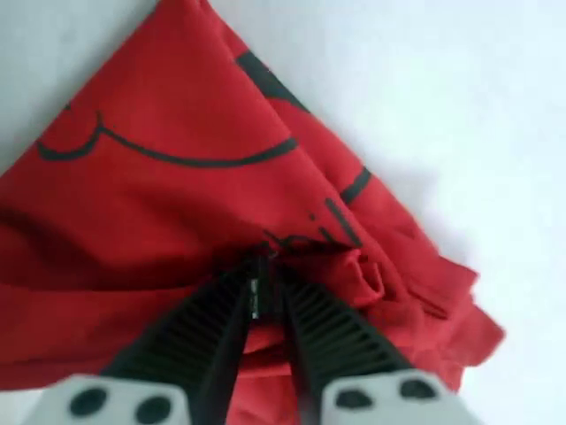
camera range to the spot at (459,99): 13.0cm
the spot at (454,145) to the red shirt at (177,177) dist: 9.3cm
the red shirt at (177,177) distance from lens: 13.1cm
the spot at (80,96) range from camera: 12.5cm
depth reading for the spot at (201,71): 12.1cm
